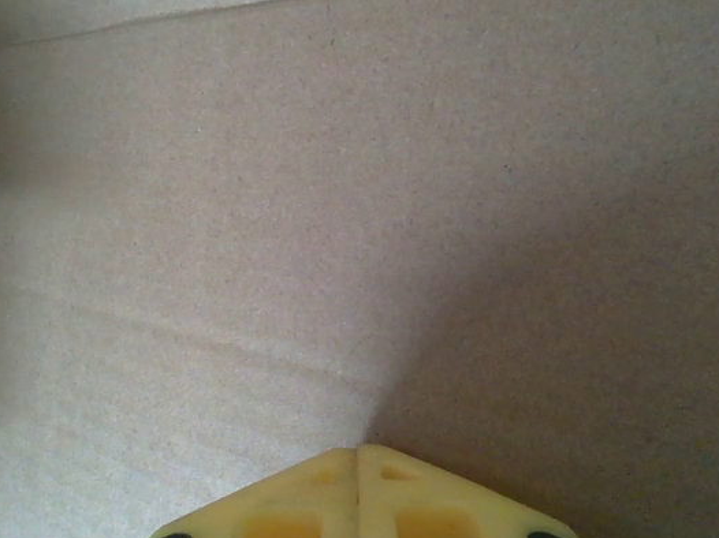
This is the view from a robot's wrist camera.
Tell me the distance from the viewpoint to point column 466, row 318. Measure in centimetres. Digits only. 8.8
Tell me the distance from the viewpoint to point column 480, row 85. Measure in centimetres. Digits only. 8.7
Tell me the distance from the viewpoint to point column 392, row 43. Measure in centimetres. Digits only. 9.5
Tell me the distance from the viewpoint to point column 427, row 264. Measure in centimetres. Digits only. 9.1
